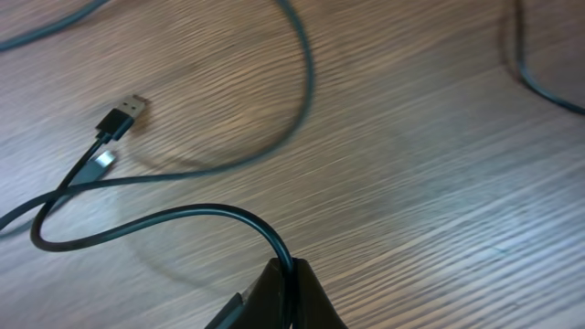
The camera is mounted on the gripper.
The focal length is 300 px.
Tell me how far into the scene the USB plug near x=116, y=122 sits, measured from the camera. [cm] 18.4 centimetres
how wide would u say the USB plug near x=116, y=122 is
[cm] 1.6 centimetres
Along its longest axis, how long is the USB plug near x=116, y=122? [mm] 34 millimetres
